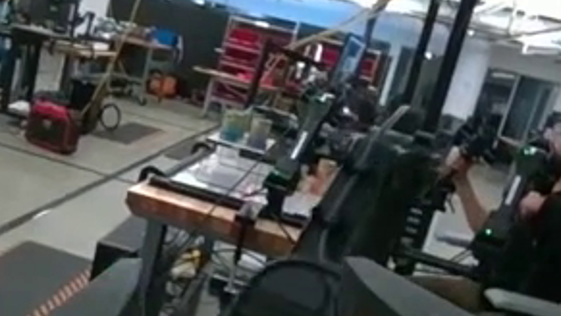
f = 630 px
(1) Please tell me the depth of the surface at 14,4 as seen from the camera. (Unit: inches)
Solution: Roughly 221.9 in
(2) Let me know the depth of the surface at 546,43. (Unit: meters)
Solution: Roughly 5.392 m
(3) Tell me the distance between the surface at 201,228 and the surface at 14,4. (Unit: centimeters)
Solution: Roughly 472.7 cm
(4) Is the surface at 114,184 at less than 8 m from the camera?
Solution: Yes
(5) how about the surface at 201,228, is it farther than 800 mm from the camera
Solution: Yes
